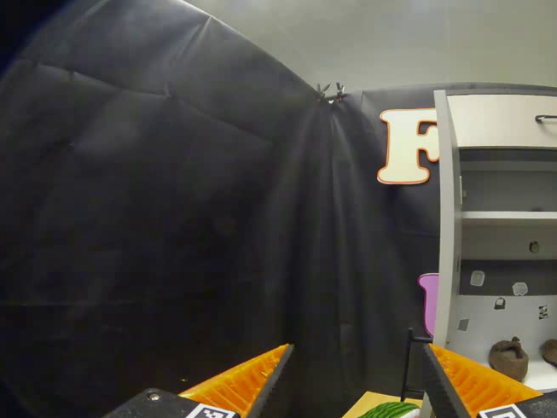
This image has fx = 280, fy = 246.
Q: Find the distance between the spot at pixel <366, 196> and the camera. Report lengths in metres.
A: It's roughly 0.876 m from the lens.
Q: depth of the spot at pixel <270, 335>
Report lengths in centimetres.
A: Somewhere near 59.4 cm.
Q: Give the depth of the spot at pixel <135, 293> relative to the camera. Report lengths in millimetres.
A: Looks like 390 mm.
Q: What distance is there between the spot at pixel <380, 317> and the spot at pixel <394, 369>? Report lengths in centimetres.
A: roughly 26.2 cm
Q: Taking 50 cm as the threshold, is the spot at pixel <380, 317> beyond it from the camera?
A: Yes
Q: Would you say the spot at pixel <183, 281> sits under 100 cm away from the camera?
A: Yes
